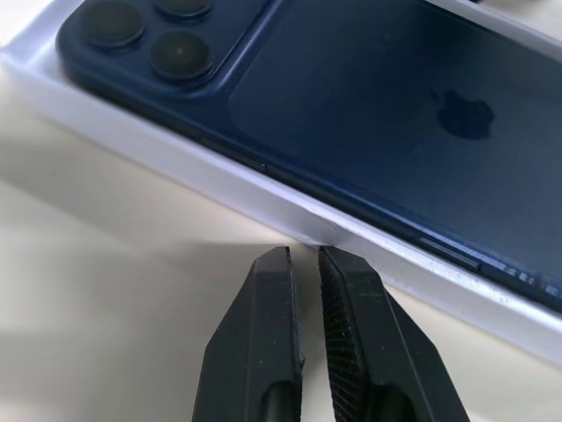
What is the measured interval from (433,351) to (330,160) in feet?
0.15

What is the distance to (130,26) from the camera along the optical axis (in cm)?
8.9

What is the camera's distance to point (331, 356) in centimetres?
7.8

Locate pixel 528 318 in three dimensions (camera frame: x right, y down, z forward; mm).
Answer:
(54, 23, 87)

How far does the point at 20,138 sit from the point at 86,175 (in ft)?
0.07

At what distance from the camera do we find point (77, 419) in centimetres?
8.0

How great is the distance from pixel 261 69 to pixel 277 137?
0.76 inches

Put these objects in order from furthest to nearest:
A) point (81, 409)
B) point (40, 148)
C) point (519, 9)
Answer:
point (519, 9), point (40, 148), point (81, 409)

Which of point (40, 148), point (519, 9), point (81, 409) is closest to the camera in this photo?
point (81, 409)

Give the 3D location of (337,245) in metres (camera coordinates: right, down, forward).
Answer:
(0.013, 0.008, 0.095)

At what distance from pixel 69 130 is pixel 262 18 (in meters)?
0.06

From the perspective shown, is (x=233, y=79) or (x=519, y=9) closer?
(x=233, y=79)

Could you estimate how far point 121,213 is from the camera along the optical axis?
100mm

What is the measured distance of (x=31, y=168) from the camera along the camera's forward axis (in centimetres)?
10.0

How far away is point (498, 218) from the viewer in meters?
0.09

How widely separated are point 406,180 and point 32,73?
9.0 centimetres

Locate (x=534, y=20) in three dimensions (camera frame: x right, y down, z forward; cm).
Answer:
(9.5, -7.1, 15.3)

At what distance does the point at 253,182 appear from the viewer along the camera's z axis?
0.09 m

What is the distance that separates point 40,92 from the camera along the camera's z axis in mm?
96

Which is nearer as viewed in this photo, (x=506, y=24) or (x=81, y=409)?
(x=81, y=409)

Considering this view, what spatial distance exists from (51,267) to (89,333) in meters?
0.02

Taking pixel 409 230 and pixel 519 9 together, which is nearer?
pixel 409 230

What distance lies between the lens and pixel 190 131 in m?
0.09
